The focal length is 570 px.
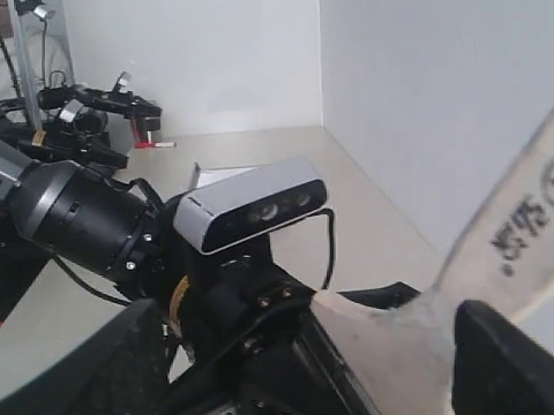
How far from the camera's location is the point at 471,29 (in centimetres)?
77.5

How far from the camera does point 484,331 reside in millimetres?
100

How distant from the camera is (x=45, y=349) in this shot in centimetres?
81.7

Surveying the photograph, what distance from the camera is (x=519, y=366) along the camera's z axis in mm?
89

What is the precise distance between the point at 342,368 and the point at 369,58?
119.0 cm

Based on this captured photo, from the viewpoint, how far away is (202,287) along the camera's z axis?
0.891 feet

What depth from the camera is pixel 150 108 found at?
66.98 inches

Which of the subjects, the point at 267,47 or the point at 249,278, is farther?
the point at 267,47

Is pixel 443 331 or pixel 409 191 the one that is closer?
pixel 443 331

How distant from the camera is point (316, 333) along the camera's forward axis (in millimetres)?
222

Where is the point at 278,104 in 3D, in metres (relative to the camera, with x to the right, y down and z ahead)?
(0.006, -0.356, 1.944)

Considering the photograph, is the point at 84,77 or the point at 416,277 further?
the point at 84,77

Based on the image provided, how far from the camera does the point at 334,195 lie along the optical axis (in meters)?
1.336

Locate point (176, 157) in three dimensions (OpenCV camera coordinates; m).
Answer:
(-0.315, -0.158, 1.793)

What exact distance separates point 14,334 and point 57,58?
1.087 meters

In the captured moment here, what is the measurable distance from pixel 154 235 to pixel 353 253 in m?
0.735

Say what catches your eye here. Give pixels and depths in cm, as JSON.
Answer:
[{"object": "wooden handle", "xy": [522, 224], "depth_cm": 12.7}]

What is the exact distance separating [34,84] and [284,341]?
1.338 metres
